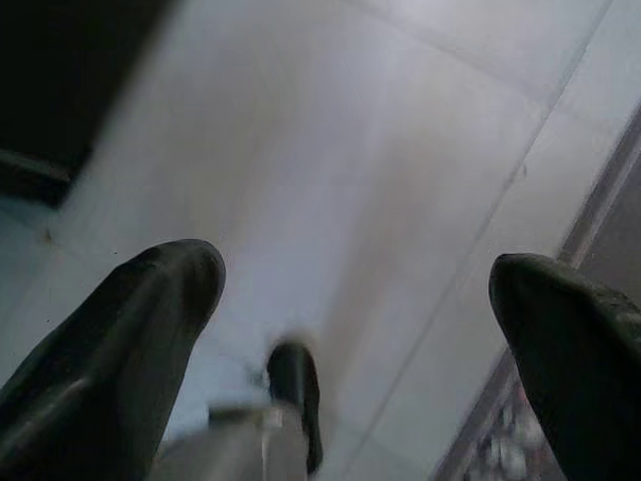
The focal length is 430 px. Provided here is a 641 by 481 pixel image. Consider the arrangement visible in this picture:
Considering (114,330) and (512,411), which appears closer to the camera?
(114,330)

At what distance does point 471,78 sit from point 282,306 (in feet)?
1.419

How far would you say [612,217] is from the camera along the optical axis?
58.9cm

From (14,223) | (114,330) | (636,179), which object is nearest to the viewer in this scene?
(114,330)

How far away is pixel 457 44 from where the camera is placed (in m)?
0.618

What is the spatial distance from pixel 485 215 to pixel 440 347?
0.200 meters

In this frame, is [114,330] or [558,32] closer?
[114,330]

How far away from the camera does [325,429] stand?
636mm

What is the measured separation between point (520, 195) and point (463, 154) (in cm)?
9.9

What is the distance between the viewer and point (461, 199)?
0.614m

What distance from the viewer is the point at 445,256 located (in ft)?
2.029

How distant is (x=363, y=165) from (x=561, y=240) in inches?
11.73

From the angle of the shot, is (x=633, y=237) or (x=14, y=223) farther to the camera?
(x=14, y=223)

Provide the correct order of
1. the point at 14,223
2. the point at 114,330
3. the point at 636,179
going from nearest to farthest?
the point at 114,330
the point at 636,179
the point at 14,223

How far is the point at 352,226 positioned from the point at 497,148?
234 millimetres

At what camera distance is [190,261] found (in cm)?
8.6

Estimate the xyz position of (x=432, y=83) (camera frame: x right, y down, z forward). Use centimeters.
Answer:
(16.3, -22.9, 62.0)

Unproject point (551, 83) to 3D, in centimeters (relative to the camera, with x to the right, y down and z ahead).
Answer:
(33.0, -22.5, 60.7)

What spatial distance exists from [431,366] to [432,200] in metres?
0.239

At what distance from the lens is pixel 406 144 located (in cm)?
62.5

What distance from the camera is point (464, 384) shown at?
61.4 cm

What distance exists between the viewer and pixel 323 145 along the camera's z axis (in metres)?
0.635

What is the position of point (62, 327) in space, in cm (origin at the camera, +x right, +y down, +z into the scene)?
(-3.8, 1.3, 6.3)
